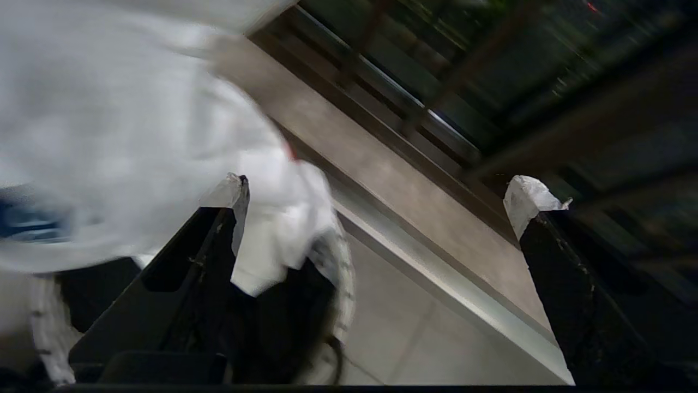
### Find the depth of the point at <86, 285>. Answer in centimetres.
38.9 centimetres

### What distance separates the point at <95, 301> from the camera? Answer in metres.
0.393 metres

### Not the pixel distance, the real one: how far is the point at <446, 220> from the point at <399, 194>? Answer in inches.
3.8 inches

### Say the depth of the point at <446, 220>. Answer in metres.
0.629 metres

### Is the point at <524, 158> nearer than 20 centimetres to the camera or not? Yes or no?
no

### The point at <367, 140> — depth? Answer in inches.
24.8 inches

